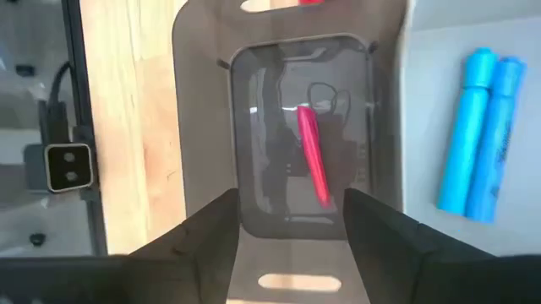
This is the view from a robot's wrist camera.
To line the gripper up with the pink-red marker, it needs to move 2.6 cm to the right.
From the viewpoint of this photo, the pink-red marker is 23.0 cm away.
